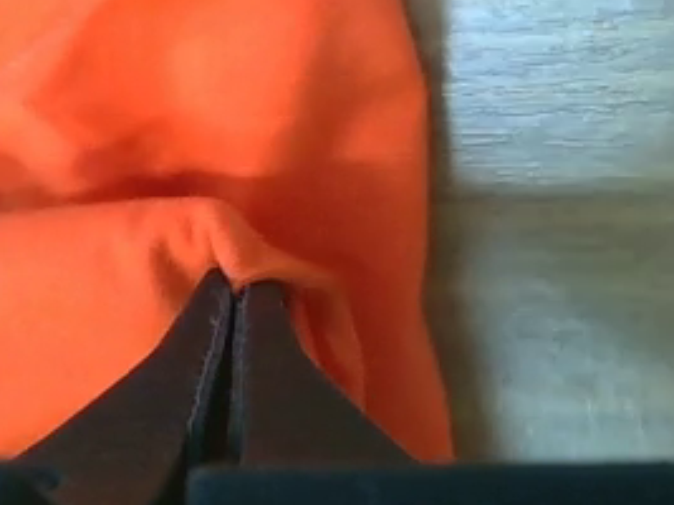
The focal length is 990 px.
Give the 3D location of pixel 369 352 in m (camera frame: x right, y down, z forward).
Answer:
(0.005, 0.017, 0.173)

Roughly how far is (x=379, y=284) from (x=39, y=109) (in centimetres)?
7.0

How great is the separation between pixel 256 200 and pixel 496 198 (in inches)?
1.57

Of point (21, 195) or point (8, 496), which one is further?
point (21, 195)

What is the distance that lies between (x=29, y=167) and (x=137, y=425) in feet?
0.372

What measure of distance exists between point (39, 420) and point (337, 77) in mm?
80

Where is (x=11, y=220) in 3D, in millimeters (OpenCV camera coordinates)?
(-61, -6, 182)

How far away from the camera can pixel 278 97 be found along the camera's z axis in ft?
0.520

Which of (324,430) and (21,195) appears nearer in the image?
(324,430)

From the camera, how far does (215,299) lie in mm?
131

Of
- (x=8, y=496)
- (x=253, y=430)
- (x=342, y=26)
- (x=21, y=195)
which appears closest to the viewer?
(x=8, y=496)

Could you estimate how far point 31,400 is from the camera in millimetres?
175

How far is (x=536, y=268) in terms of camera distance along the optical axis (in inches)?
6.55

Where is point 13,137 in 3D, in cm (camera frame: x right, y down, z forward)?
(-6.2, -2.2, 18.7)

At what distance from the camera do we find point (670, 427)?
0.535 feet

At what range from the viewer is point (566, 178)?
0.525 ft

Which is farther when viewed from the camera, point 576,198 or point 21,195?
point 21,195

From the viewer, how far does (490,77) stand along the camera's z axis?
0.161m

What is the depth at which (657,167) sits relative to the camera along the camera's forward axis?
153 millimetres

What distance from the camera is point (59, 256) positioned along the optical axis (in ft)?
0.568

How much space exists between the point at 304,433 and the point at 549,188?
0.087 m

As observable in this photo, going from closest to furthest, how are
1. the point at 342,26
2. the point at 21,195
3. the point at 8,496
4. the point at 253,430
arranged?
1. the point at 8,496
2. the point at 253,430
3. the point at 342,26
4. the point at 21,195
